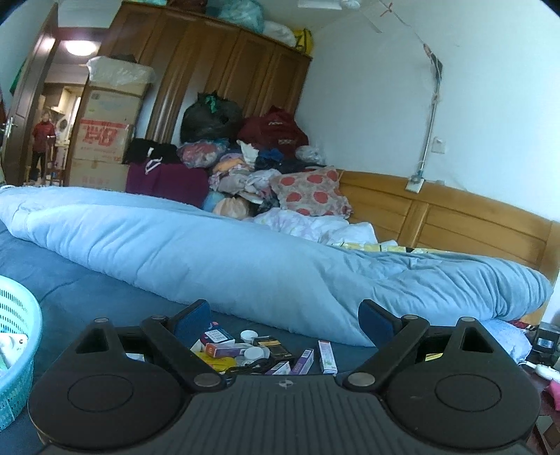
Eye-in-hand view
What's the distance to the spot at pixel x=421, y=170 from the camera position in m?
about 1.16 metres
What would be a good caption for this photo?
A black gripper reaches towards a cluster of small items on a bed with a pale blue quilt bunched up behind them.
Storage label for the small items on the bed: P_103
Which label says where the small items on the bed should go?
P_103
Find how much deeper the spot at pixel x=171, y=134 is than the dark blue bedspread @ x=105, y=301 in this image. I need it in m.
about 1.35 metres
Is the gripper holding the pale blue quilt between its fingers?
No, the quilt is lying beyond the gripper, which isn't holding it.
Looking at this photo, what's the depth of the spot at pixel x=221, y=320 in m?
about 0.62 metres
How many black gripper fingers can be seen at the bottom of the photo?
Two
Estimate depth: the rolled pale blue quilt @ x=228, y=259. I need it in m.
about 0.65 metres
